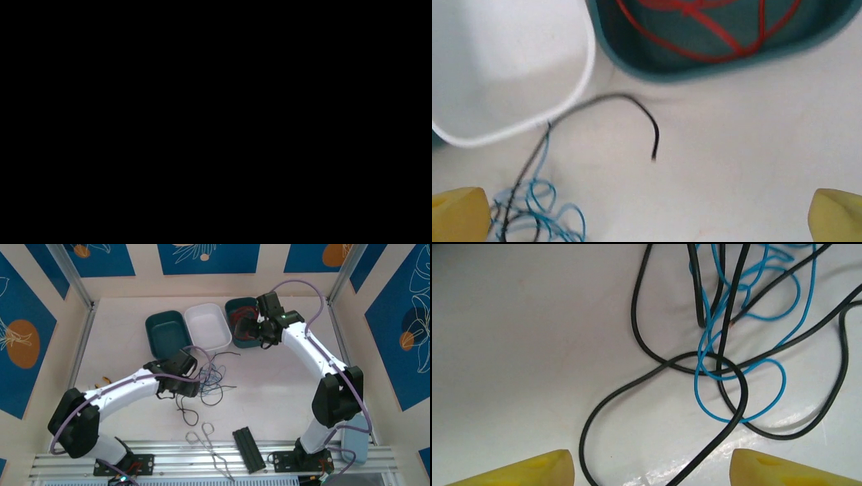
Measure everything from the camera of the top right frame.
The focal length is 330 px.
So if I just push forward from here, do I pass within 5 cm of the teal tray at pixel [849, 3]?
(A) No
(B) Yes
A
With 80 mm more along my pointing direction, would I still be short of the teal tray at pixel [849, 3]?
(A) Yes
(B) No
A
